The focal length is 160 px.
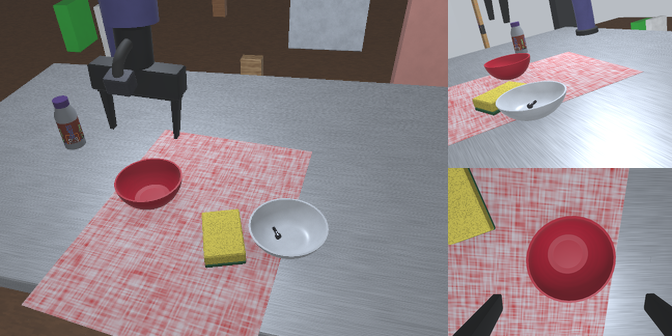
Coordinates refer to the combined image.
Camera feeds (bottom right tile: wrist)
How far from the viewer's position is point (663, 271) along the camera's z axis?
0.872 ft

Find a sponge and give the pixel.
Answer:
(459, 203)

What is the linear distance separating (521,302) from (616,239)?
0.587ft

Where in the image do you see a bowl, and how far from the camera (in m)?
(570, 259), 0.245 m

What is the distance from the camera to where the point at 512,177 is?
0.218 m

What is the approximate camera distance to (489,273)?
0.246 m

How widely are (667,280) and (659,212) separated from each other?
11.4cm

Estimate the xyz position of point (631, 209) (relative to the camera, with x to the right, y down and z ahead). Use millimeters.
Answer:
(106, -63, 239)

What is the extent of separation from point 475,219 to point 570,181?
0.448 feet

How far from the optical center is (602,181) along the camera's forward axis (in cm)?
22.7

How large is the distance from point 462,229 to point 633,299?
279 millimetres

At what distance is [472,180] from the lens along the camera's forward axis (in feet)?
0.681

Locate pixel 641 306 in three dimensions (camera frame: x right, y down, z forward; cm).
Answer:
(13.8, 9.2, 27.7)

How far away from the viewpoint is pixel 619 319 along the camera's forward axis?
0.919ft

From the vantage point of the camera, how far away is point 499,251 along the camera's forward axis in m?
0.239

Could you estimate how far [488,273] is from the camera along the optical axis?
245mm
